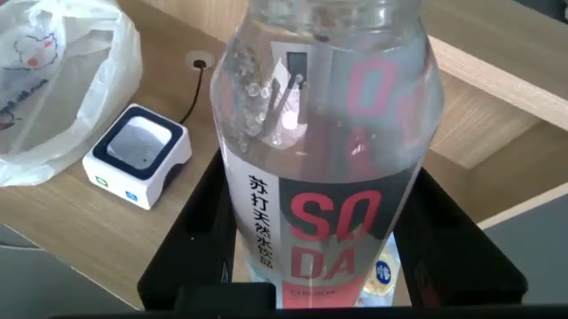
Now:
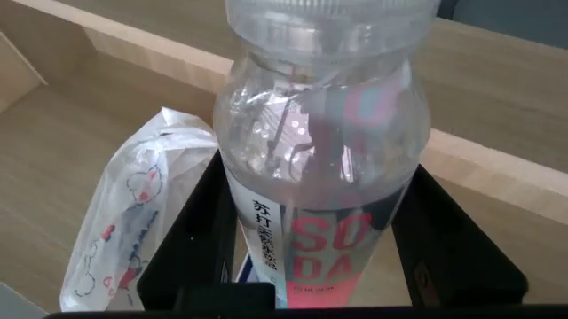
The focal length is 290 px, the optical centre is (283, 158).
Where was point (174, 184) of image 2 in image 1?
[72, 61]
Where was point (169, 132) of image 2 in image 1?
out of view
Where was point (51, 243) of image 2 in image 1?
out of view
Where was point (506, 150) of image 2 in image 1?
out of view
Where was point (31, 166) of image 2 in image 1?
out of view
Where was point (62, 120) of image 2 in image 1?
out of view
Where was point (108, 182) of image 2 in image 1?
out of view
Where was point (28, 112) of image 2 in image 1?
out of view
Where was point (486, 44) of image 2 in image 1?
out of view
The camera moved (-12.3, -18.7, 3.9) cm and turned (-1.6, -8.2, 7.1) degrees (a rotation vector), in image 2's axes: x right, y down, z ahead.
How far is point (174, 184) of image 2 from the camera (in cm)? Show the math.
In image 1: (72, 61)
Lens distortion: small
Corrected for the turn = (72, 61) rotated by (1.6, 8.2, -7.1) degrees = (119, 83)
Shift in y = 83 - 184 = -101 px
Pixels from centre = 83 - 158 = -75 px
Depth = (focal length × move down - pixels from centre × move ahead) / shift = (290 × (-18.7) - (-75) × 3.9) / (-101) = (-5423 - (-292.5)) / (-101) = -5130.5 / (-101) = 50.8 cm
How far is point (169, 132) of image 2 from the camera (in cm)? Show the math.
In image 1: out of view, so can't triangulate
Estimated depth ≈ 45.0 cm
